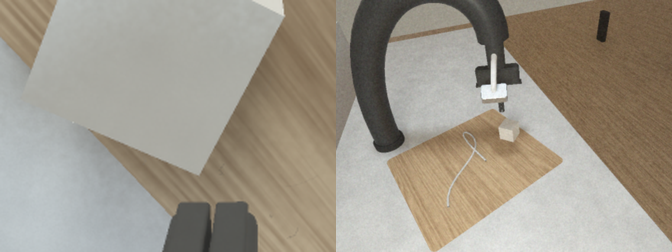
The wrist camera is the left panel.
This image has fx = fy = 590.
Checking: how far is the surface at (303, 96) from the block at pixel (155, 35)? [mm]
67mm or so.
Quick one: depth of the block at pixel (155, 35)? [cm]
13.2cm.
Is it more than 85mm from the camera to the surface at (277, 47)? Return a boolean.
True
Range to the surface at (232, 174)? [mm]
Maybe 196mm.
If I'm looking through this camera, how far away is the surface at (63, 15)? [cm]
Maybe 13.3cm.
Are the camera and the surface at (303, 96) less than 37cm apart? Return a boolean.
True
